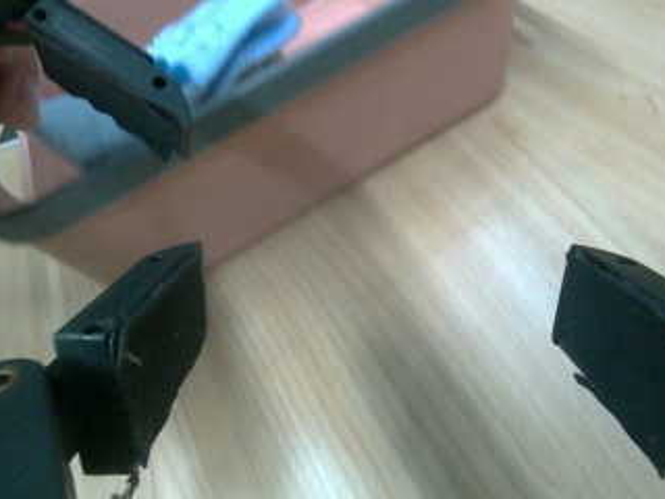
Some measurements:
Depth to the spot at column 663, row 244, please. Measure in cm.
18.2
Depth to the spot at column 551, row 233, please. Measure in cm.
19.7
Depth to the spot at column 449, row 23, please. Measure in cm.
18.7
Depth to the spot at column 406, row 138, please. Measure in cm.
23.2
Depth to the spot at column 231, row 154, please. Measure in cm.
18.2
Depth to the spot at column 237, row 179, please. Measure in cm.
19.5
